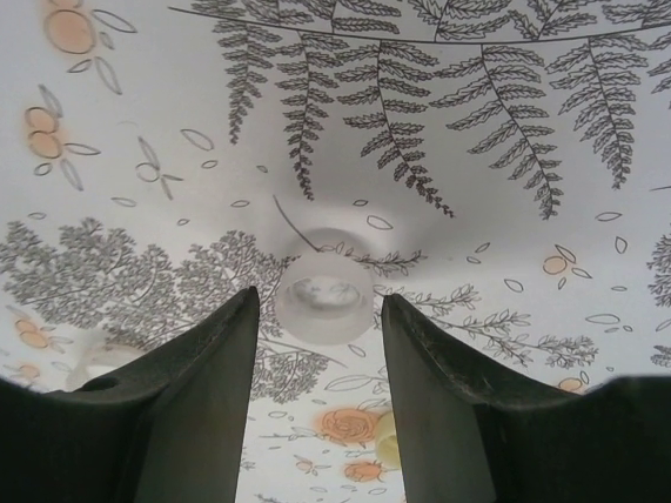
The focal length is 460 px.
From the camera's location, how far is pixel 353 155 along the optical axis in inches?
5.19

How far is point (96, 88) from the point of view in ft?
0.409

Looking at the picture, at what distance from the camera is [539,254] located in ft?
0.485

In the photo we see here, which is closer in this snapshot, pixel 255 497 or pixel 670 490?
pixel 670 490

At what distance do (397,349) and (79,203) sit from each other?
0.112 m

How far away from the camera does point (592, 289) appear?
6.10 inches

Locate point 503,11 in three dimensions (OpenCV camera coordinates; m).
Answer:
(0.039, -0.056, 0.107)

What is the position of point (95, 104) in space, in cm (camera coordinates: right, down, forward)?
(-6.8, -4.2, 12.7)

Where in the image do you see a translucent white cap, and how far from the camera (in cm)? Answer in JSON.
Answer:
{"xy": [326, 289], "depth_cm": 16.3}

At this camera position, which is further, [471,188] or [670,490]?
[471,188]

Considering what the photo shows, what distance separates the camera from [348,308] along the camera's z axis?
16.6cm

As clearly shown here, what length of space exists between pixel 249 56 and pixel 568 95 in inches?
3.24

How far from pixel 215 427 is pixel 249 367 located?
3.9 centimetres

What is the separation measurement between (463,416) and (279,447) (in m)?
0.185

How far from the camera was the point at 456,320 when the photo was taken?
0.167 meters

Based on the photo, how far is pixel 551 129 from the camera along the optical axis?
0.405 feet

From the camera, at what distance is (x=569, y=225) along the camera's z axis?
14.1 cm

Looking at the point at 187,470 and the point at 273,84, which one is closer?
the point at 187,470
